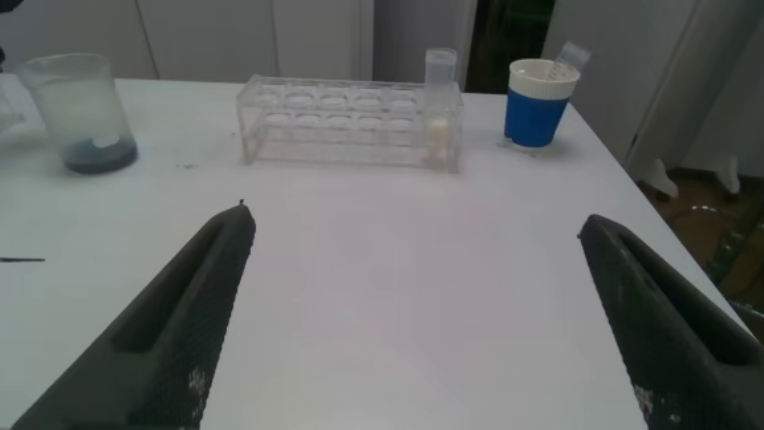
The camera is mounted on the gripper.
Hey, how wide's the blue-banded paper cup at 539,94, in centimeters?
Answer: Approximately 6.3 centimeters.
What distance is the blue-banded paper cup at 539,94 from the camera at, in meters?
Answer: 0.470 meters or so.
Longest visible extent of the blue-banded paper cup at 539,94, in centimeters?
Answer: It's about 10.1 centimeters long.
